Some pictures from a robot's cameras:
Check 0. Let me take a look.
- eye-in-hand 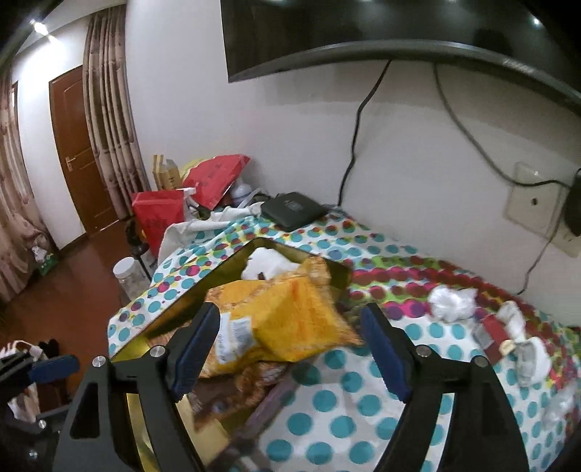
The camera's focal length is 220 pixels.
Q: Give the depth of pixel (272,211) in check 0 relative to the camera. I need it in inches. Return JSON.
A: {"answer_in": 17.5}
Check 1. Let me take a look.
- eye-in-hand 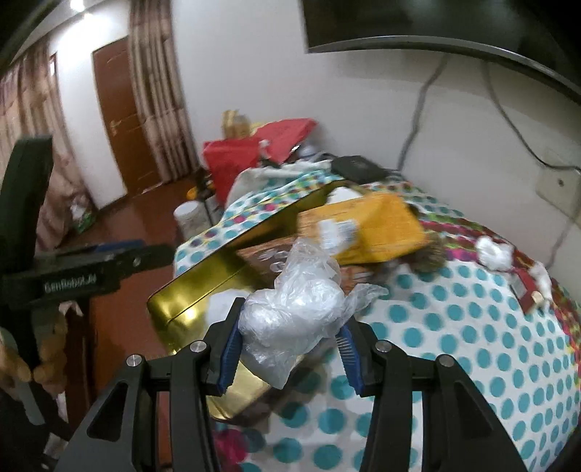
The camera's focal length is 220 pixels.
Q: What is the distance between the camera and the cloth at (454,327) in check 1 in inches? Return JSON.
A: {"answer_in": 7.4}
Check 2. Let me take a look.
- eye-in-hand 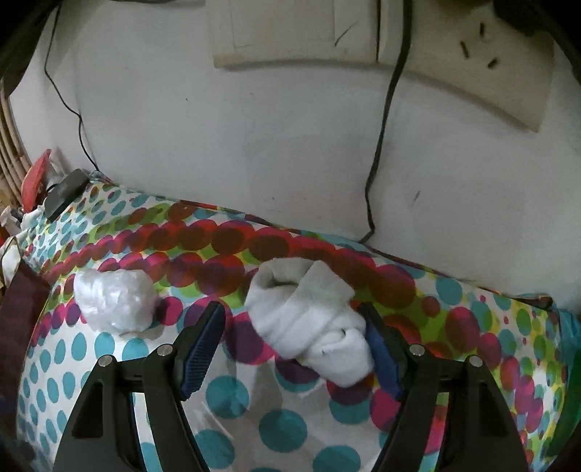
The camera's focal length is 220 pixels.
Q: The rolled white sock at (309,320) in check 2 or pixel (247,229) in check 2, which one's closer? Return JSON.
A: {"answer": "rolled white sock at (309,320) in check 2"}
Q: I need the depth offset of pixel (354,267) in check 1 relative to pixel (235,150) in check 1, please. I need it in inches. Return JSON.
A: {"answer_in": -10.1}
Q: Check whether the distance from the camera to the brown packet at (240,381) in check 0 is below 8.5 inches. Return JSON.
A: {"answer": true}
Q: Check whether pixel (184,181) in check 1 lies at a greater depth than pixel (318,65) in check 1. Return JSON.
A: {"answer": true}
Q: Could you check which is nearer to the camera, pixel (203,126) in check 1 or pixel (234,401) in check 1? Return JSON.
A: {"answer": "pixel (234,401) in check 1"}
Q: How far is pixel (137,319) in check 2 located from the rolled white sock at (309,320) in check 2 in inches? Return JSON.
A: {"answer_in": 3.7}
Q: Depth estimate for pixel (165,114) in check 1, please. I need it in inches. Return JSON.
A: {"answer_in": 73.7}
